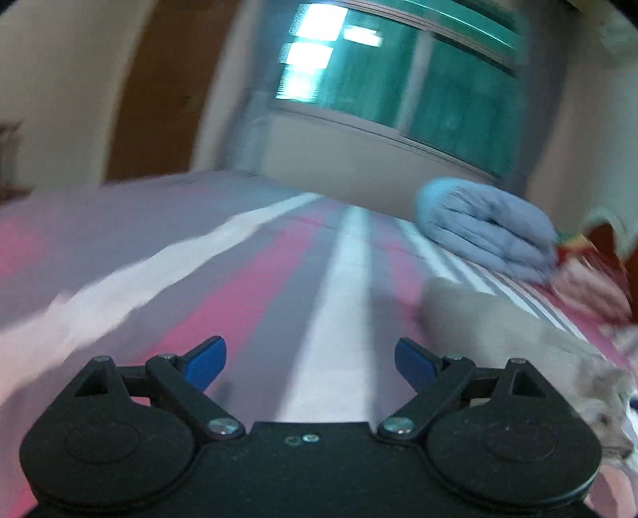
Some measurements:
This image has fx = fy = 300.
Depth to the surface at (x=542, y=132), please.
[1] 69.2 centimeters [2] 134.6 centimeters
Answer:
2
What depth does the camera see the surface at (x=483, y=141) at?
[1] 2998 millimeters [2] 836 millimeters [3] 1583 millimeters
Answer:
3
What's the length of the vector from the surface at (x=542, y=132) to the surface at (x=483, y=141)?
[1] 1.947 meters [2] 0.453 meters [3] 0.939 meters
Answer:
2
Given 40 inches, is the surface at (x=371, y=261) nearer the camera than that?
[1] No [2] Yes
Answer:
2
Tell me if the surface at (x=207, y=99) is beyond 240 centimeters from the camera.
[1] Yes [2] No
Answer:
2
